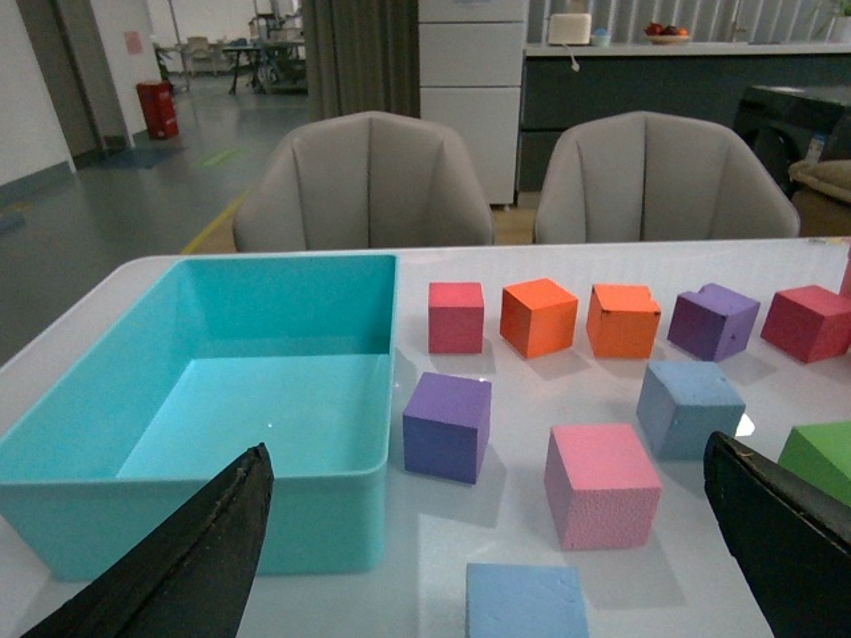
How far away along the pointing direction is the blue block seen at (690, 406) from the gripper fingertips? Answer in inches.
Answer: 9.8 inches
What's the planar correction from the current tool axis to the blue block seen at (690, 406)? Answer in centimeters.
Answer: right by 19.9 centimeters; down by 19.1 centimeters
